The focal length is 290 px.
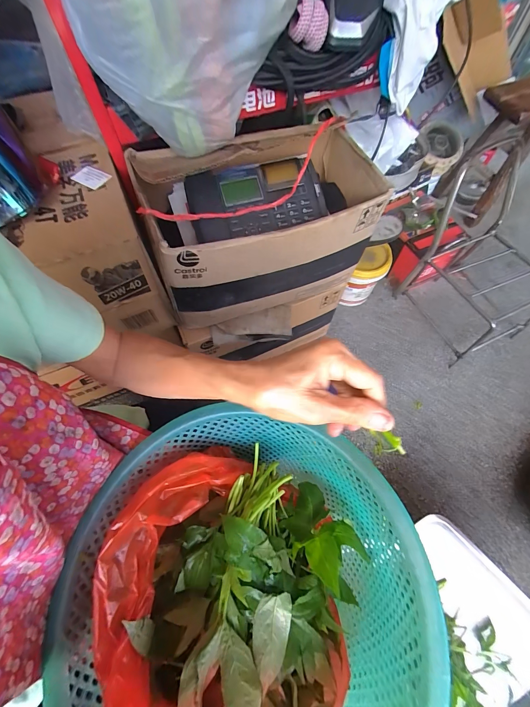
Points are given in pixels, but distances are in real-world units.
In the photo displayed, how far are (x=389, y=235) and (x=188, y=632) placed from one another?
92.0 cm

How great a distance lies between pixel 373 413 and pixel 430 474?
2.114ft

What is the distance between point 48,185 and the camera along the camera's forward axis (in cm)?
45.8

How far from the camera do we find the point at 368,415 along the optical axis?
220 mm

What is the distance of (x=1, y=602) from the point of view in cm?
20.5

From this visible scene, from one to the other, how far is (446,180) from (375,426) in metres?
1.246

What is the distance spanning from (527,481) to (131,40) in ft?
3.413

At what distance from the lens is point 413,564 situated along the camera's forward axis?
0.823 feet

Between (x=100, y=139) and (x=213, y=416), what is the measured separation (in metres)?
0.504

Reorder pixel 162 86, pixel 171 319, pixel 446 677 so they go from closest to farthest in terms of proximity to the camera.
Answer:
pixel 446 677 < pixel 162 86 < pixel 171 319

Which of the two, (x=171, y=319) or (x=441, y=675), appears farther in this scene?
(x=171, y=319)

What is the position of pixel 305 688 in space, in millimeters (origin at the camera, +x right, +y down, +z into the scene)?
(40, 336, 290)

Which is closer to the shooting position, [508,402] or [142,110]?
[142,110]

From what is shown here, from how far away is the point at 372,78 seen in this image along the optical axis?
1.780ft

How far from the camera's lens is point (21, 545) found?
175 mm

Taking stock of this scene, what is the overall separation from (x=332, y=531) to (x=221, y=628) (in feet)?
0.466

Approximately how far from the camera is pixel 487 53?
757 mm

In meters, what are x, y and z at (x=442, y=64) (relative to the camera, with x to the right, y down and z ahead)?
(0.464, -0.752, 0.756)

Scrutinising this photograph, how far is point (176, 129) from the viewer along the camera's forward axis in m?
0.434

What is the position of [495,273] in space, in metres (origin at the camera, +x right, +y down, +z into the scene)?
(0.797, -0.276, 1.000)

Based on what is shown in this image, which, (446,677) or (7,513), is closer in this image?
(7,513)

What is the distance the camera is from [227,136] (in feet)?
1.529

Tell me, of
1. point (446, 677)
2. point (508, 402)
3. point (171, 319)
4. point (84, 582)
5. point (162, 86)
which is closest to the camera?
point (446, 677)
